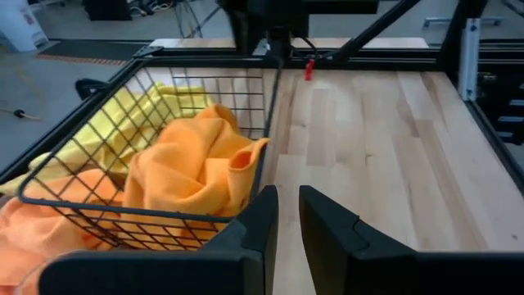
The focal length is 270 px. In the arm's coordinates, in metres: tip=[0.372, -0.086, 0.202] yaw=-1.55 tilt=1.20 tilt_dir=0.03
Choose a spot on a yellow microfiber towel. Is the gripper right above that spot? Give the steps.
Yellow microfiber towel: pixel (123, 126)
Going straight down, the gripper lands: below the picture
Gap right in the picture ≈ -0.250 m
Gap up in the picture ≈ 0.284 m
Picture right, in the arm's axes = (cos(yaw), sin(yaw)) = (cos(-1.55), sin(-1.55)) = (0.021, -1.000)
Picture up, in the arm's axes = (-sin(yaw), cos(yaw)) = (1.000, 0.021)
Move = gap right * picture right + gap up * picture up = -0.250 * (0.021, -1.000) + 0.284 * (1.000, 0.021) = (0.279, 0.256) m
Goal = tip + move = (0.372, -0.086) + (0.279, 0.256) = (0.651, 0.170) m
Length of the move = sqrt(0.279^2 + 0.256^2) = 0.379 m
Lined up (within 0.02 m)? 0.379 >= 0.02, so no
